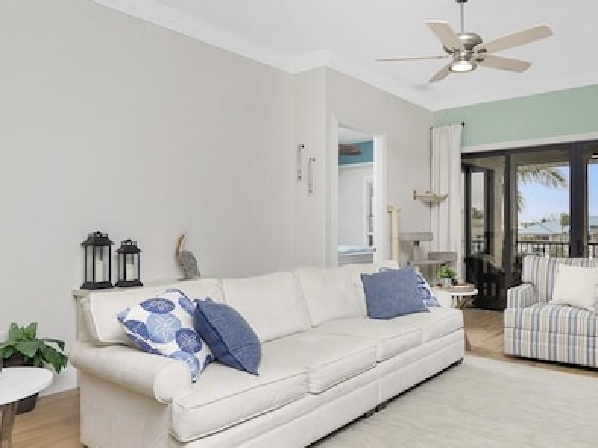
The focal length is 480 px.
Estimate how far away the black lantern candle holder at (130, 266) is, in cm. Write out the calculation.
Edges: (129, 239), (128, 287)
True span ≈ 37.5 cm
Apparent span = √((129 - 128)² + (287 - 239)²) = 48 px
Depth = focal length × true span / apparent span = 480 × 37.5 / 48 = 375.0 cm
